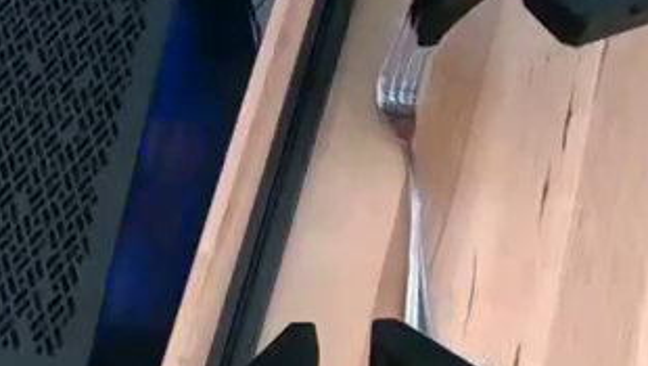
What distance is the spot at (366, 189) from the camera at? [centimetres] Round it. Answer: 36
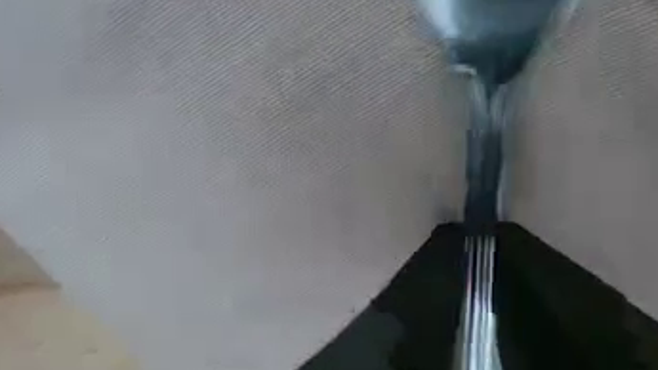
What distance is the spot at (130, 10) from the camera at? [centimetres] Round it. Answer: 11
